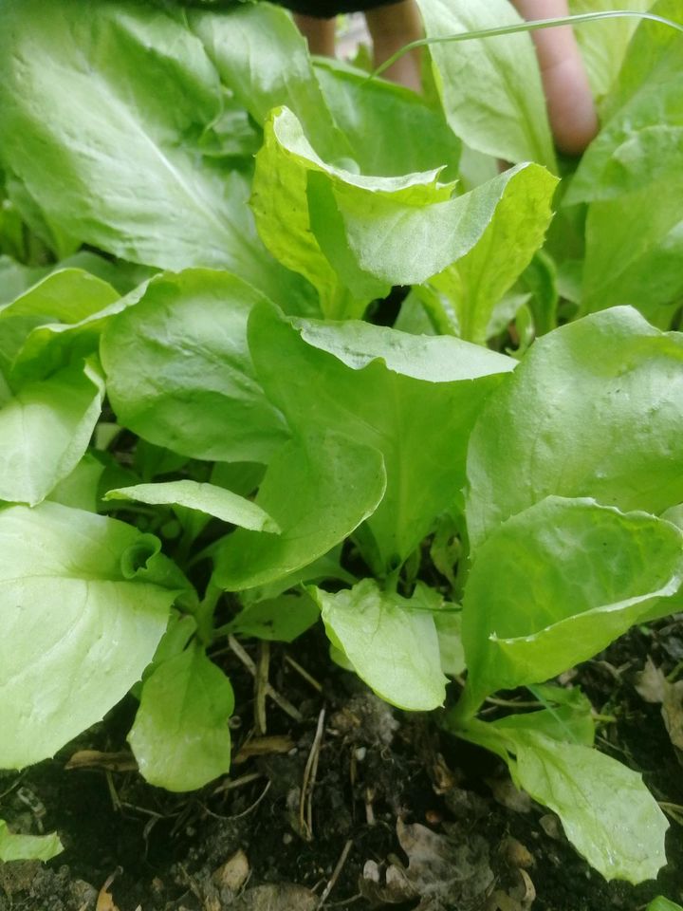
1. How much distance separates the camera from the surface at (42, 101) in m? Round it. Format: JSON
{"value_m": 0.30}
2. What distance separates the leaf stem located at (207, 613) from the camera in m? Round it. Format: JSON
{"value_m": 0.29}
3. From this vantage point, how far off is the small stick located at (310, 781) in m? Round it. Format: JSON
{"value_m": 0.28}
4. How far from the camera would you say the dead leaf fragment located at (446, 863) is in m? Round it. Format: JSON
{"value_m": 0.26}
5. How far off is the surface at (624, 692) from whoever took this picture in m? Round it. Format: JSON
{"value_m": 0.30}
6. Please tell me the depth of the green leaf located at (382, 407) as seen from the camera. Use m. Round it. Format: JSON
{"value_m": 0.26}
